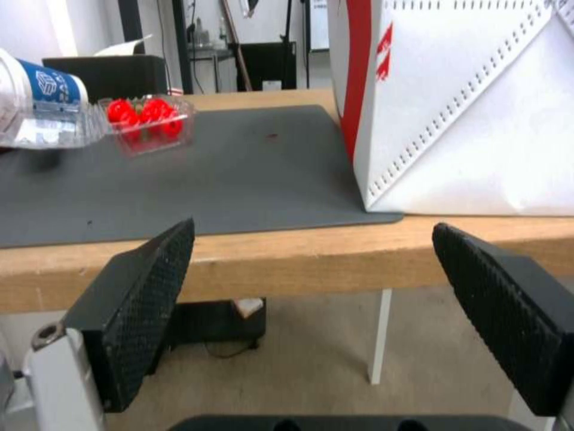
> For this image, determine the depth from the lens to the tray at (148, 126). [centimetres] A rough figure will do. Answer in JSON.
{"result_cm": 30}
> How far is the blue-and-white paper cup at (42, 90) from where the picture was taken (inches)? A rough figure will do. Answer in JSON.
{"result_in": 17}
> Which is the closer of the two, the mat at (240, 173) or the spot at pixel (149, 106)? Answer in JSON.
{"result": "mat at (240, 173)"}
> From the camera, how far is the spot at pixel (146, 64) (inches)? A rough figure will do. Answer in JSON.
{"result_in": 26}
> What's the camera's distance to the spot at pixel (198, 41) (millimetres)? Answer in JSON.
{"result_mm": 1787}
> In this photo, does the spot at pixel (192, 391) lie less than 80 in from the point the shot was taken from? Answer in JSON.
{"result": true}
